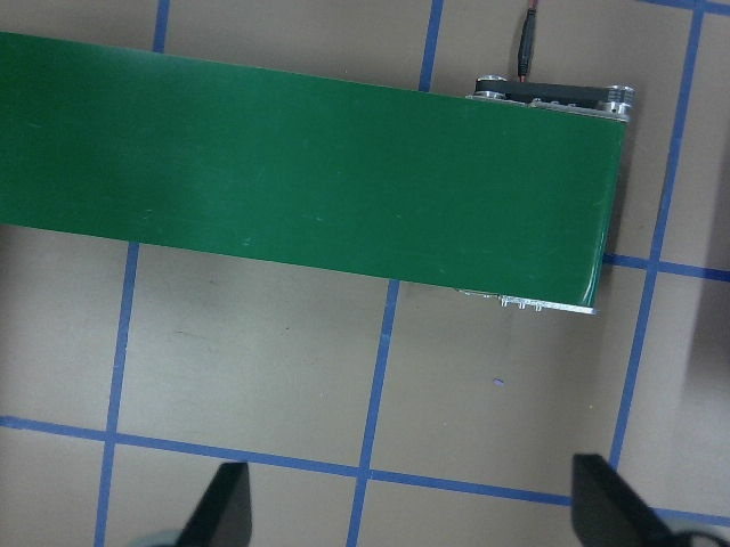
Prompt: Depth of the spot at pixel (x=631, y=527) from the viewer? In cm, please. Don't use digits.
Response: Eleven centimetres

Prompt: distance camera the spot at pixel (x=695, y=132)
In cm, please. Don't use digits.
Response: Forty-nine centimetres

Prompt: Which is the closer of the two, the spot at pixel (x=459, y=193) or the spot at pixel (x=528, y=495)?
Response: The spot at pixel (x=459, y=193)

